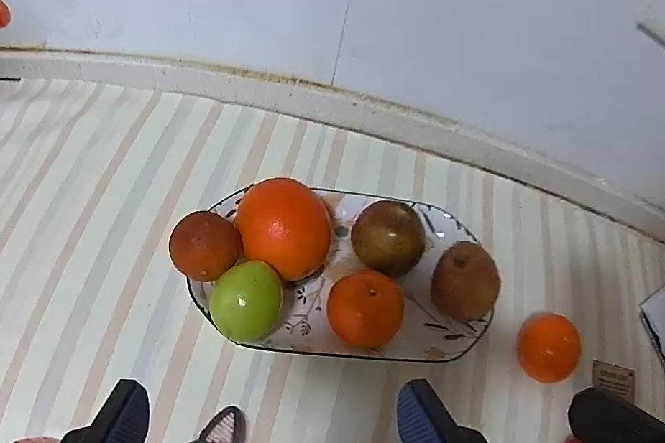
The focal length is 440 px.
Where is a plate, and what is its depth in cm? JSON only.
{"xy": [429, 337], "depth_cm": 37.4}
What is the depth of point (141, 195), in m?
0.437
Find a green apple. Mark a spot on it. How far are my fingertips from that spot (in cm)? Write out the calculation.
Where the fingertips would meet: pixel (269, 382), depth: about 13.1 cm
Green apple: pixel (245, 301), depth: about 32.0 cm
Forward = object depth - fingertip depth = 32.0 - 13.1 = 18.9 cm
Right of the fingertips: about -1.8 cm
Down from the fingertips: about -1.1 cm
Straight-line distance = sqrt(forward^2 + right^2 + down^2) = sqrt(18.9^2 + (-1.8)^2 + (-1.1)^2) = 19.0 cm
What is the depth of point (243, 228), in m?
0.350
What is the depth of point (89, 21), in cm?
43.5
